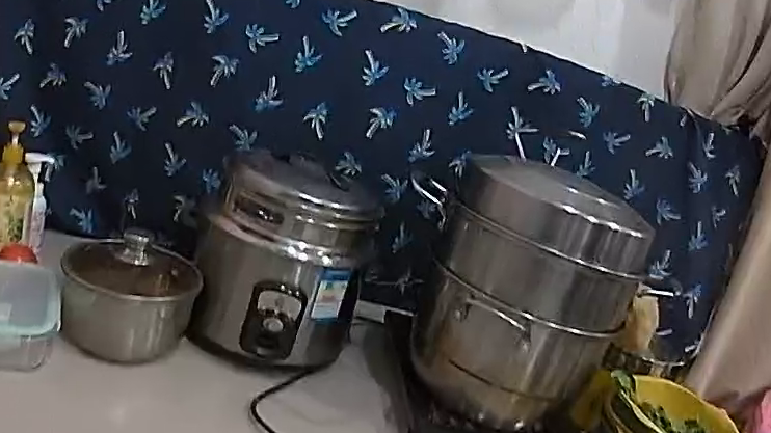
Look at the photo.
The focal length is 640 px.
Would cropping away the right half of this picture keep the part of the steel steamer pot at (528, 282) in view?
no
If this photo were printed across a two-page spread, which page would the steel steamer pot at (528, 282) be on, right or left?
right
